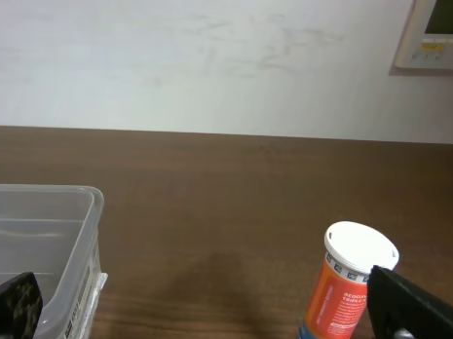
The white cap at column 361, row 245 lies to the gripper's right.
The fingertips would come level with the white cap at column 361, row 245 after a forward move of 5.8 cm.
